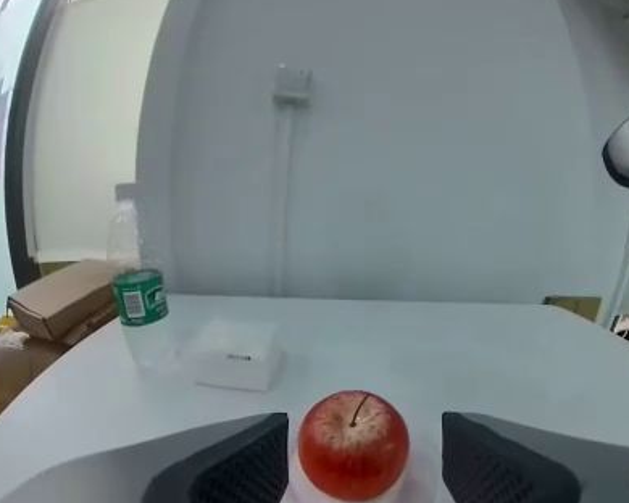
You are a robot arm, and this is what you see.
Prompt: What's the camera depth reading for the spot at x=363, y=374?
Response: 11.2 inches

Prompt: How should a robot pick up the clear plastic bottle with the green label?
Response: Gently, without crushing it

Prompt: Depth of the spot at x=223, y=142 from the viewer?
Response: 22.7 inches

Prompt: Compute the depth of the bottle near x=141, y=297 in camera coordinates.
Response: 10.6 inches

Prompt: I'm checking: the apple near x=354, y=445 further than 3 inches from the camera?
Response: yep

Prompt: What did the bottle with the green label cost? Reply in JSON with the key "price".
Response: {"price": "can't tell from the photo"}

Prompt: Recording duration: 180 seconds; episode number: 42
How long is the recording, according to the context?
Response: The recording lasts 180 seconds.

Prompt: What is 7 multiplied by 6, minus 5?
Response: 37

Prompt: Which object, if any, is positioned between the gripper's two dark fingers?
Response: A red apple

